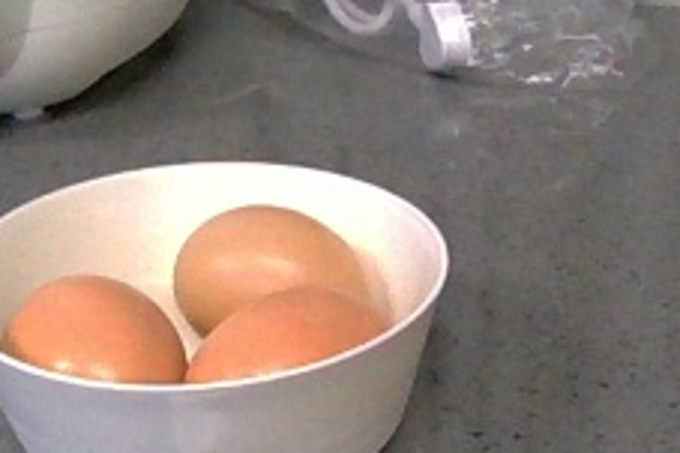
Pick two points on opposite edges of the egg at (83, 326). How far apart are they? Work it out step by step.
True span ≈ 3.8 cm
Edge pixels: (14, 316), (180, 340)
Span in the image = √((180 - 14)² + (340 - 316)²) = 168 px
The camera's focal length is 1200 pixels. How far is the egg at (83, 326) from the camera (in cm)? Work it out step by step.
Distance from the camera = focal length × true span / span in the image = 1200 × 3.8 / 168 = 27.1 cm
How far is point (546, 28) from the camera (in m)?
0.549
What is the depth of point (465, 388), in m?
0.328
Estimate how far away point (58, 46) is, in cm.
47.0
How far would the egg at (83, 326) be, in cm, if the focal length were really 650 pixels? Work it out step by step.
Distance from the camera = focal length × true span / span in the image = 650 × 3.8 / 168 = 14.7 cm
